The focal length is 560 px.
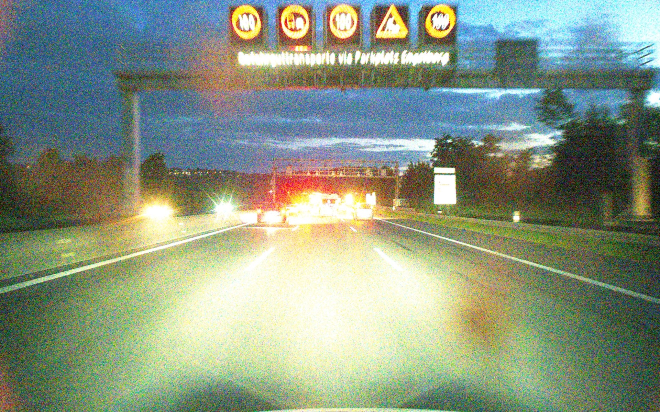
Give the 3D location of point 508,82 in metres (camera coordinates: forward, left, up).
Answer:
(22.62, -7.07, 4.68)

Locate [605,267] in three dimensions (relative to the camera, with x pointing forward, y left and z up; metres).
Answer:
(13.94, -6.80, -1.56)

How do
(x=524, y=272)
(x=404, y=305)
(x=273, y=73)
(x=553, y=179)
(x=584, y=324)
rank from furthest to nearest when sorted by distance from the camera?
(x=553, y=179) > (x=273, y=73) > (x=524, y=272) > (x=404, y=305) > (x=584, y=324)

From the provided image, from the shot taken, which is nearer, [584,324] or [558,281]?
[584,324]

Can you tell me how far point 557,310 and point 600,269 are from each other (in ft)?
19.4

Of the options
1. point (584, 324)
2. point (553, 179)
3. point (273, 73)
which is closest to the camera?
point (584, 324)

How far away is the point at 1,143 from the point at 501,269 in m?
50.4

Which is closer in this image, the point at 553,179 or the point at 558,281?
the point at 558,281

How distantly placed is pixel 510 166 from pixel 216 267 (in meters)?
40.0

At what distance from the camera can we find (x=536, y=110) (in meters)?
34.7

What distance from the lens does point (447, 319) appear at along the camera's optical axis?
24.2 feet

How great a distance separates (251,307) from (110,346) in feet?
8.36

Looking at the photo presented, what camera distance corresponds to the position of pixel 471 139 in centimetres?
6972

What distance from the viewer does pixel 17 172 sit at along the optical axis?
186ft

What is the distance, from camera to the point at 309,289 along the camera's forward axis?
32.3 feet

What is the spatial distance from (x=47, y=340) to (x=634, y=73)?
2360 cm

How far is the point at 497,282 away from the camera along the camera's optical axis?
35.8 ft

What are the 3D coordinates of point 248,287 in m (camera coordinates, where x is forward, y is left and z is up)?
(9.88, 1.55, -1.44)

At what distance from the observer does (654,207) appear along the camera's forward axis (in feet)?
80.0

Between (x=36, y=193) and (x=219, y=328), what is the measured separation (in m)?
59.3

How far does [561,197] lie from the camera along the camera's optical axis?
3383cm

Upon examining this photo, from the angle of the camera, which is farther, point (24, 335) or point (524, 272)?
point (524, 272)

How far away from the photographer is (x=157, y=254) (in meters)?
15.5
